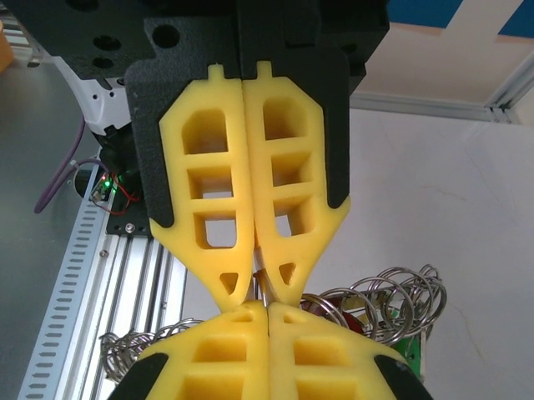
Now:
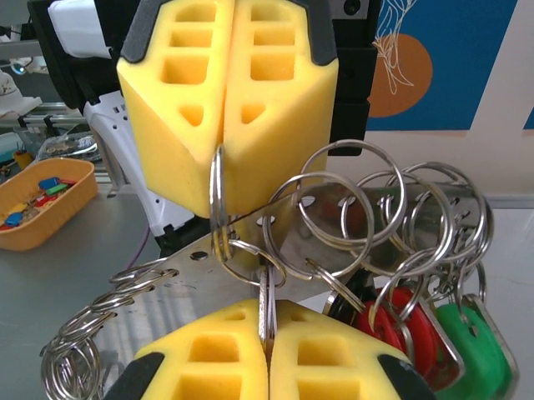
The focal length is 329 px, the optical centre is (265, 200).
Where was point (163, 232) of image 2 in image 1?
[103, 133]
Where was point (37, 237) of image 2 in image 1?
out of view
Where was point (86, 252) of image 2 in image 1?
[12, 137]
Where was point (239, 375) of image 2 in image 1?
on the gripper
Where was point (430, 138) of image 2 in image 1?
[403, 34]
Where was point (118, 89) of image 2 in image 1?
out of view
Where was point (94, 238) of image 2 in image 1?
[20, 120]
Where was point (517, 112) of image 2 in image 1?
[498, 15]
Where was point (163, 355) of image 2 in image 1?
on the gripper
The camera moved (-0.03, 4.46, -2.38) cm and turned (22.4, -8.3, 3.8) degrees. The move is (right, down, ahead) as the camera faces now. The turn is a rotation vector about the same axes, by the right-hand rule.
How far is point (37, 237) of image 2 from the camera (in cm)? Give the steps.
Match in image 1: out of view, so can't triangulate
Depth ≈ 61.7 cm
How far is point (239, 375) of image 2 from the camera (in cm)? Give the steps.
Match in image 1: it moves with the camera, so can't triangulate
Depth ≈ 5.7 cm
